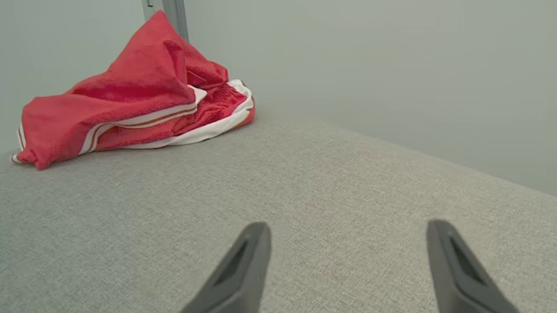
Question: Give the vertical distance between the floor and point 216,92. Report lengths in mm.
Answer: 25

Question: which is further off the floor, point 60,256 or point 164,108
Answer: point 164,108

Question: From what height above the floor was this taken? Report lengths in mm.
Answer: 206

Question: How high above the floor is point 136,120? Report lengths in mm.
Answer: 36

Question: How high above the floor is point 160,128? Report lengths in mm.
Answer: 25

